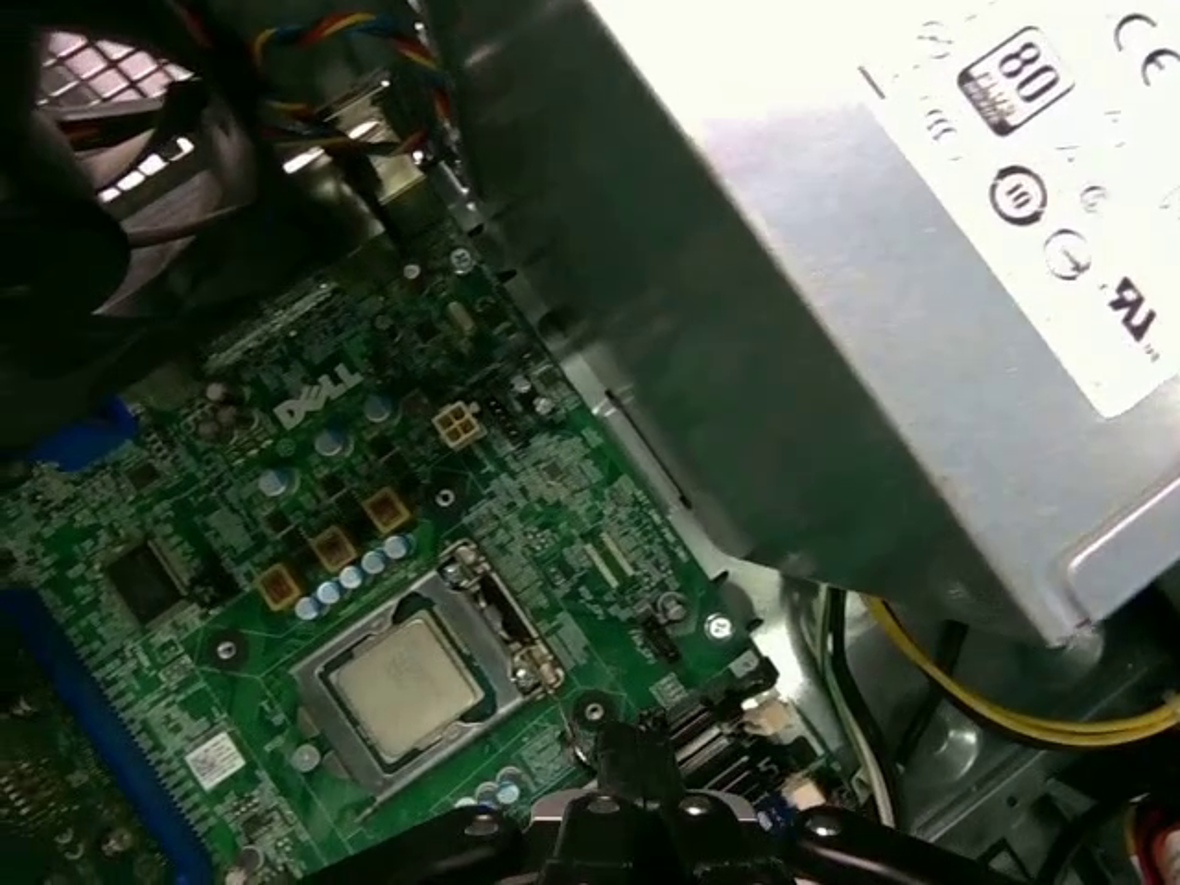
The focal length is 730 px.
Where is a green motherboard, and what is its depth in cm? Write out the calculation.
Location: (362, 585)
Edge pixels: (133, 733), (601, 425)
Apparent size = √((601 − 133)² + (733 − 425)²) = 560 px
Physical size ≈ 15.9 cm
Depth = focal length × physical size ÷ apparent size = 730 × 15.9 ÷ 560 = 20.7 cm
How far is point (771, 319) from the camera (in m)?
0.087
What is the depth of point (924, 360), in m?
0.076
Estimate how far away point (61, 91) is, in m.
0.131
